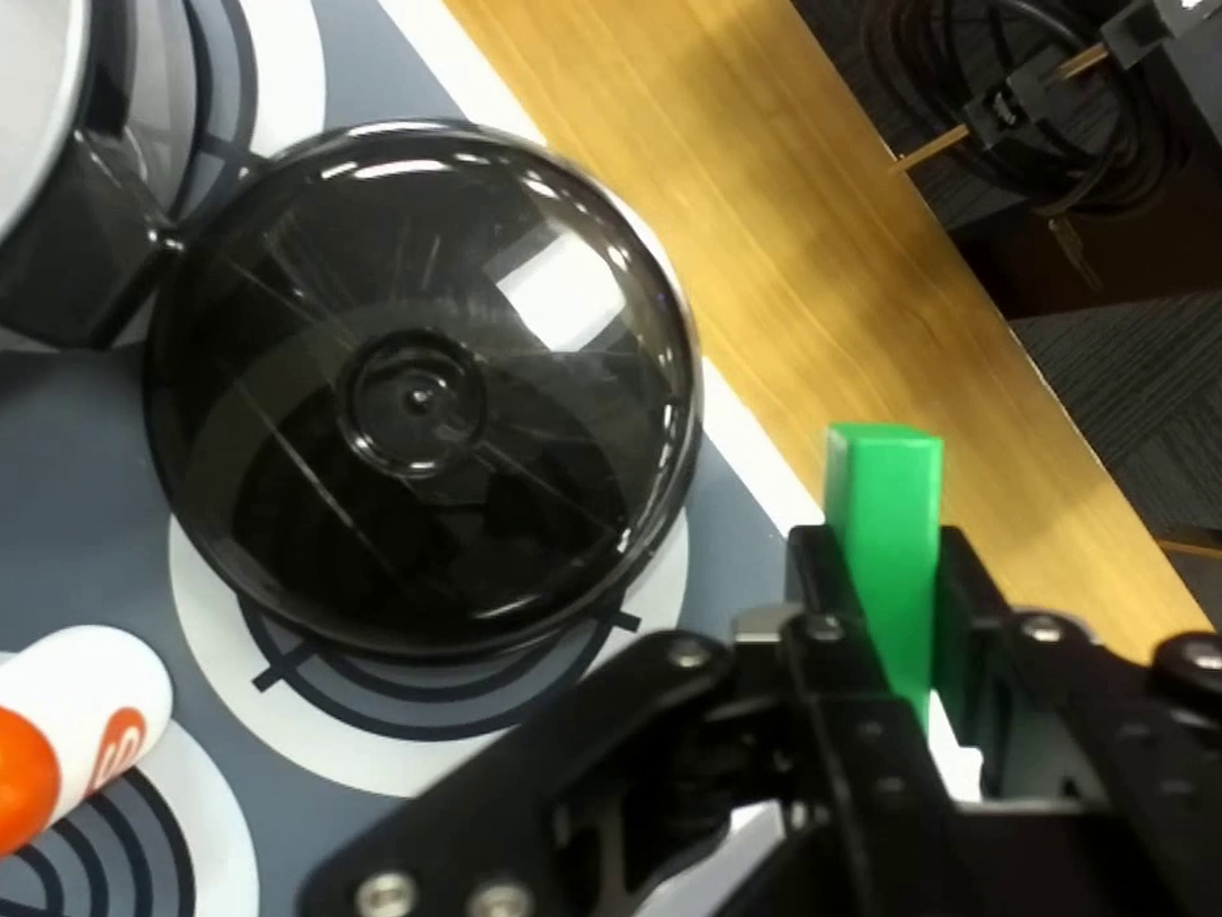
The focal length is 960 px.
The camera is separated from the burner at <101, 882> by 8.8 in.
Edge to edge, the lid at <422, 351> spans 4.6 in.
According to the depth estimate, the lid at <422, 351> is 8.0 in from the camera.
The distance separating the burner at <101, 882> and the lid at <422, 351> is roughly 5.8 in.
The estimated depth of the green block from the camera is 6.4 in.
